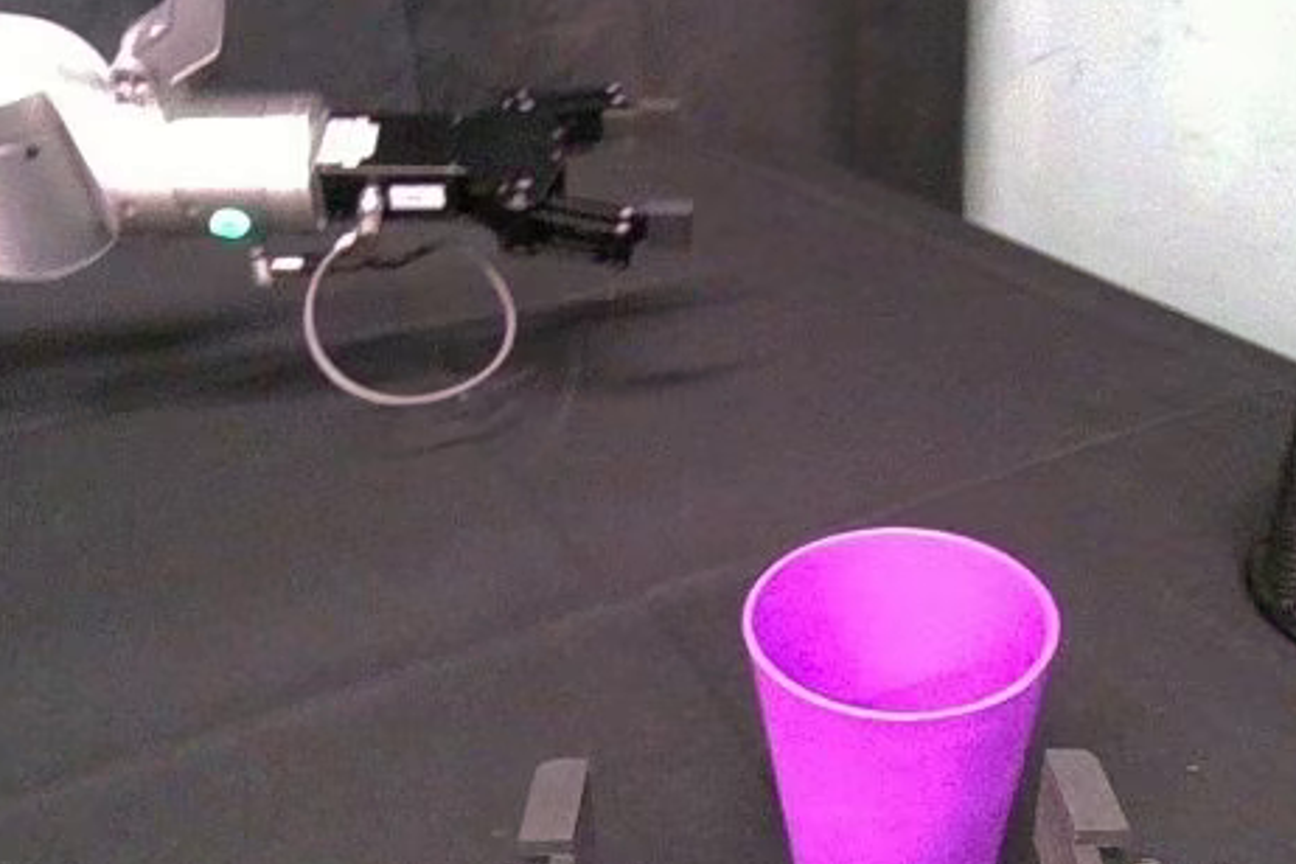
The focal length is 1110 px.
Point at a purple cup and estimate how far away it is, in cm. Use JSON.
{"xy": [901, 643], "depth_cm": 26.9}
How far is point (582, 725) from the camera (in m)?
0.324
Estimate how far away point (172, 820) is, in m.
0.298
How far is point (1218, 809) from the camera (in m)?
0.284
